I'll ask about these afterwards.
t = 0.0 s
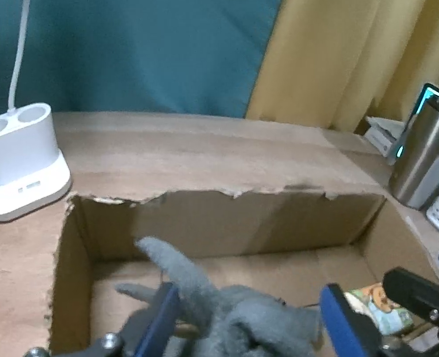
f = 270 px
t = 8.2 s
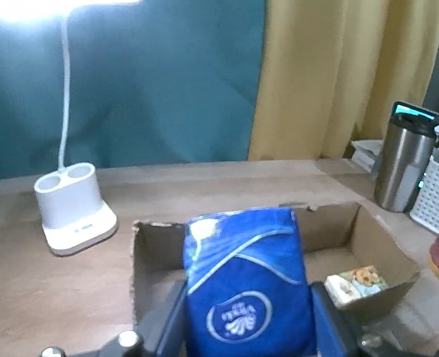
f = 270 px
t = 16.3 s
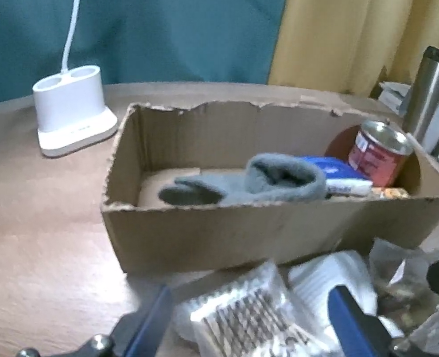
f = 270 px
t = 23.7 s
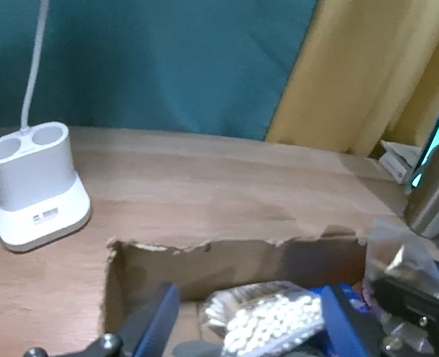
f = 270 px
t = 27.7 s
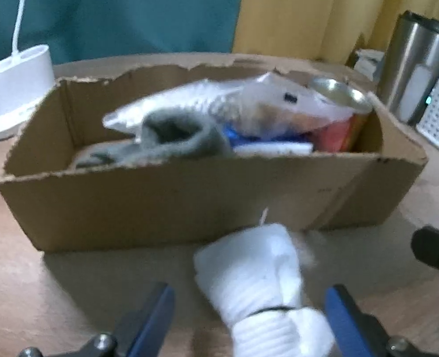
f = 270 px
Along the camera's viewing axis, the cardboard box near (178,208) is 0.135 meters out.
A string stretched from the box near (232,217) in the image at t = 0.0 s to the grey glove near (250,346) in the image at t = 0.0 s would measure 0.103 meters.
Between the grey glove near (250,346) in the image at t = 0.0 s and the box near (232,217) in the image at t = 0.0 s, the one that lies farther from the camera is the box.
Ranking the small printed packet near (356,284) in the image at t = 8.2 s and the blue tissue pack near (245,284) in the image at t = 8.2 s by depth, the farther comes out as the small printed packet.
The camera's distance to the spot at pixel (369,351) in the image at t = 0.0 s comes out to 0.059 meters.
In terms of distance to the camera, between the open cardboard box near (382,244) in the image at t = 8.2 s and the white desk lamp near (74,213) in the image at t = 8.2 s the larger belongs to the white desk lamp.
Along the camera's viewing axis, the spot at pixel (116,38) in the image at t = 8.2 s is 0.383 meters out.
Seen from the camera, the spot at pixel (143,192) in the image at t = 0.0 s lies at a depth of 0.277 meters.
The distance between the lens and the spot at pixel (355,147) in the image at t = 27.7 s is 0.219 meters.
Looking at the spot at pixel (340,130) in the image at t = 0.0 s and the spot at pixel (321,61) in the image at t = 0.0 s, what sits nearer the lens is the spot at pixel (321,61) in the image at t = 0.0 s.
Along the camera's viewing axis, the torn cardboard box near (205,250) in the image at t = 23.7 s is 0.165 meters out.
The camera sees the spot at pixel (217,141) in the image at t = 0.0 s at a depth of 0.385 meters.
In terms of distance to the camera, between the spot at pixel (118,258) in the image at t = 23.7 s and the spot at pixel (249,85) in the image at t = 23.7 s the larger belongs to the spot at pixel (249,85) in the image at t = 23.7 s.
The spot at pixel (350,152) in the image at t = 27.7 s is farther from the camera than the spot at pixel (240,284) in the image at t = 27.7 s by 0.090 meters.
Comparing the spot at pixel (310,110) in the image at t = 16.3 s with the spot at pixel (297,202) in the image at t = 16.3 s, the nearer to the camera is the spot at pixel (297,202) in the image at t = 16.3 s.
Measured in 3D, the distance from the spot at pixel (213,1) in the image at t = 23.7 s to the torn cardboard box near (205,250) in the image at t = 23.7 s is 0.300 meters.
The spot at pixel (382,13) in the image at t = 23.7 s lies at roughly 0.289 meters from the camera.
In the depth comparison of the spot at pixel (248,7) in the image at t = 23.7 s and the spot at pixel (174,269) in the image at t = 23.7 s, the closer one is the spot at pixel (174,269) in the image at t = 23.7 s.
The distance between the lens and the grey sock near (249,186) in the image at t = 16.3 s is 0.151 meters.
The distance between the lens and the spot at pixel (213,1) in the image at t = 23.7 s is 0.294 meters.
